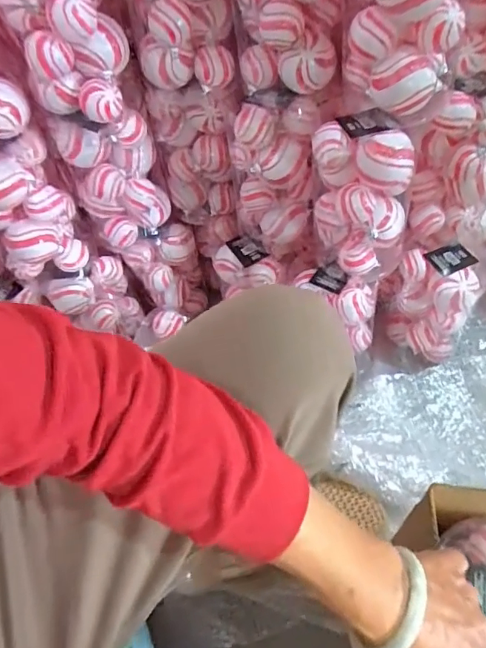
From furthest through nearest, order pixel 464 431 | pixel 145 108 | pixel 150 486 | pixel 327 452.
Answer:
1. pixel 464 431
2. pixel 145 108
3. pixel 327 452
4. pixel 150 486

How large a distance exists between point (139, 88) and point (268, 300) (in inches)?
16.78

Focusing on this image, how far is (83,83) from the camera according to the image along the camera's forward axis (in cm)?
57.0

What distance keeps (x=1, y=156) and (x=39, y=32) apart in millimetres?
154

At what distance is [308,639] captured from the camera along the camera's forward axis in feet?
2.065

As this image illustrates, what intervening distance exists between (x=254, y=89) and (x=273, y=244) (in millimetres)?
222

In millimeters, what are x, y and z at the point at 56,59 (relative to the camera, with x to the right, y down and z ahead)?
(-209, -298, 533)

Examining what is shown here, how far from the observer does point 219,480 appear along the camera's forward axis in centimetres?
28.6

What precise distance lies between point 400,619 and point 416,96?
18.64 inches

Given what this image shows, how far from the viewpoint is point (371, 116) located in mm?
539

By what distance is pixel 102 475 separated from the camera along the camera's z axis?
0.918ft

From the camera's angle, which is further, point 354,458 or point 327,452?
point 354,458

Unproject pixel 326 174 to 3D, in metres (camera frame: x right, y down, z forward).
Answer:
(0.107, -0.190, 0.595)

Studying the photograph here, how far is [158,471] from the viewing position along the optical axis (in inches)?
11.01

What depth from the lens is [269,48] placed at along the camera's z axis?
1.737 ft

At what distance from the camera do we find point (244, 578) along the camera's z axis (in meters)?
0.657

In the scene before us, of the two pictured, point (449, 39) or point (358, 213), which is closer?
point (449, 39)

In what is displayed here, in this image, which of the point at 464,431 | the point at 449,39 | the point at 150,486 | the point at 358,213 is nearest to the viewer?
the point at 150,486

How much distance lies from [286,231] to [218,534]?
48.7 cm

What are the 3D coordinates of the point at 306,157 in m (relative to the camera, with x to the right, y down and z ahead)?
(0.083, -0.218, 0.612)

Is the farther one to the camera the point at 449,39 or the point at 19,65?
the point at 19,65

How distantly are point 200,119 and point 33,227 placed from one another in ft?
0.884

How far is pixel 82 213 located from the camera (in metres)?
0.814
